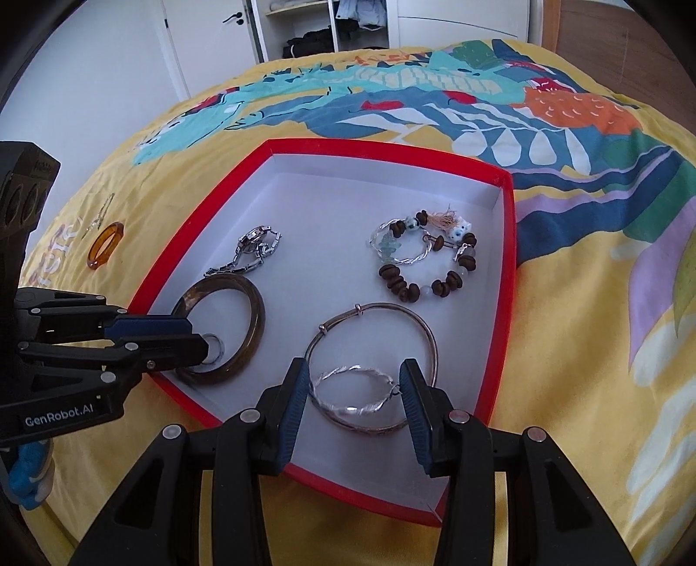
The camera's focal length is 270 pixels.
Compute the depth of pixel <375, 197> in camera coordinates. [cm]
19.6 cm, roughly.
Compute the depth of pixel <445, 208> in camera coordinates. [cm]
18.2 cm, roughly.
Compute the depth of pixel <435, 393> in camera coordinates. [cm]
9.3 cm, roughly.
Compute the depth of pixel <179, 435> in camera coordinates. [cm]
6.2 cm, roughly.
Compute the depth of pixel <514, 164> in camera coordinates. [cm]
20.2 cm, roughly.
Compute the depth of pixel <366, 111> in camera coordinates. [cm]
30.5 cm, roughly.
